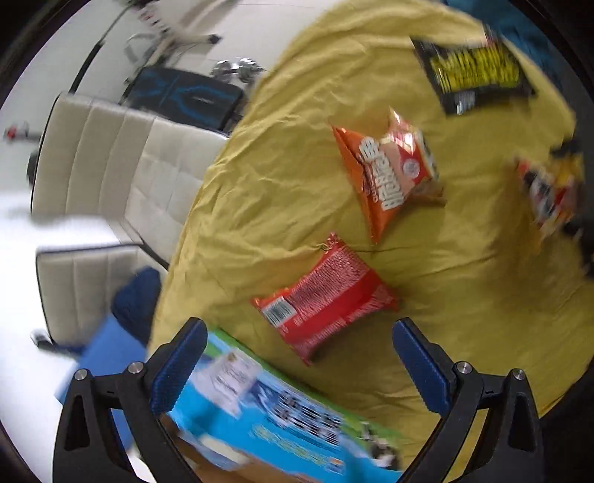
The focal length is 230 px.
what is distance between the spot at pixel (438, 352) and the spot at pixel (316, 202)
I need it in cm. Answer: ~15.7 cm.
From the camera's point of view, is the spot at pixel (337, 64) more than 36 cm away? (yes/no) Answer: No.
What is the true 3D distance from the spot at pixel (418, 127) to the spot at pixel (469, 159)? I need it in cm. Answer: ~5.9 cm.
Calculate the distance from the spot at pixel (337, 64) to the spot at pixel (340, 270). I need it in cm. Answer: ~21.8 cm.
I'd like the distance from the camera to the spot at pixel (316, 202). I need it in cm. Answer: ~20.0 cm.
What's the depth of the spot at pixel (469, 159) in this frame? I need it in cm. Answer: ~15.8 cm.
